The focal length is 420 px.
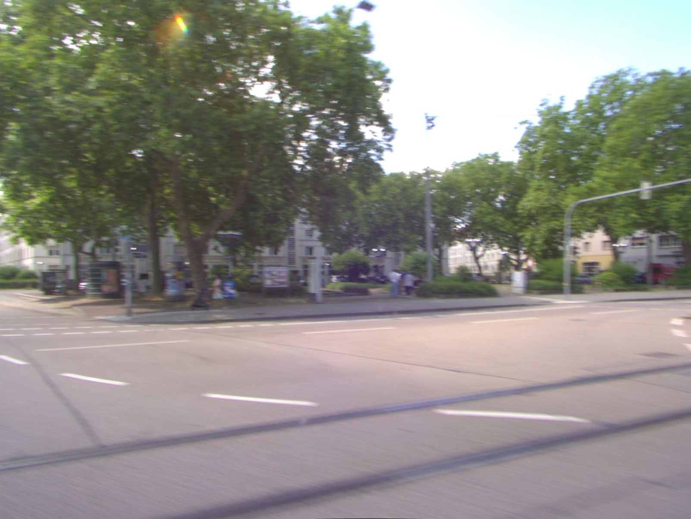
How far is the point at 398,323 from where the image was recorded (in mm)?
14026

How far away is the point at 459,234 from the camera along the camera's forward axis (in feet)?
248

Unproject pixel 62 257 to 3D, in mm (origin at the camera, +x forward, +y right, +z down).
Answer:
(71498, -45933, -314)

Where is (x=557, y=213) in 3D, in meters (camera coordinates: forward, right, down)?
(53.68, 27.50, -5.69)

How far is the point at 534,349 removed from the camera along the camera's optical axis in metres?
8.26

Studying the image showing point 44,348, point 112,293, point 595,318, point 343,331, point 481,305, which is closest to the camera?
point 44,348

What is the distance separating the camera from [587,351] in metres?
7.80

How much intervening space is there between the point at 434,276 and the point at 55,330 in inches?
1012

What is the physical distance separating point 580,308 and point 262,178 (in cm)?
2082

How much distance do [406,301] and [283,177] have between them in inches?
413

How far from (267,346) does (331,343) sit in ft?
4.61

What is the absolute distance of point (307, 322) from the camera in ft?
48.5

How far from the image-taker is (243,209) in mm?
31622

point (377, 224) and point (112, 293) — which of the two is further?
point (377, 224)

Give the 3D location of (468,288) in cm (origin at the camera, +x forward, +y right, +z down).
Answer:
(2649, 781, 176)

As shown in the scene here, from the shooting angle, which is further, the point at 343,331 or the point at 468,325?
the point at 468,325

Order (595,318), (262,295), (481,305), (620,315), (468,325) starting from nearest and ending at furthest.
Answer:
(468,325) < (595,318) < (620,315) < (481,305) < (262,295)

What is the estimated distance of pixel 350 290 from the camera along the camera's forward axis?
32.1 metres

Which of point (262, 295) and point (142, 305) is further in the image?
point (262, 295)

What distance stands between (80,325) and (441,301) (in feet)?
54.0

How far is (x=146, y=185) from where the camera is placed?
26.2 m

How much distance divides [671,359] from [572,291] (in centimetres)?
2552

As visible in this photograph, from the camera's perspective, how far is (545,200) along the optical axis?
49.3m
